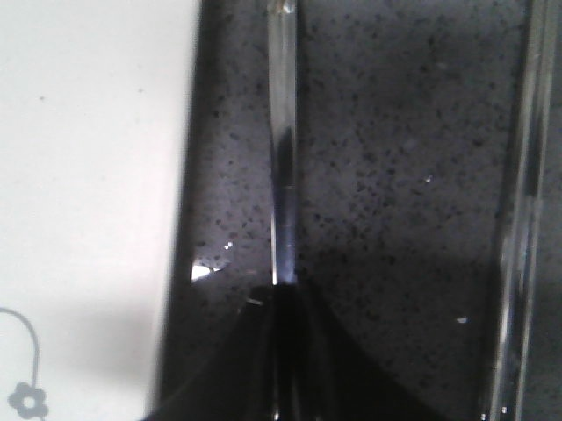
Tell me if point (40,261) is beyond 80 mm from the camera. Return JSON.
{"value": true}
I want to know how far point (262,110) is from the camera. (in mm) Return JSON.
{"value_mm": 128}
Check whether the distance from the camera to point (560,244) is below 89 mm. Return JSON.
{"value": false}
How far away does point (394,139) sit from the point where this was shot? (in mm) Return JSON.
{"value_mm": 128}
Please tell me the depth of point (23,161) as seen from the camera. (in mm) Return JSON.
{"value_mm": 127}
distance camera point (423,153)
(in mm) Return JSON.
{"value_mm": 128}
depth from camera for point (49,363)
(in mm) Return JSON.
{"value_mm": 129}
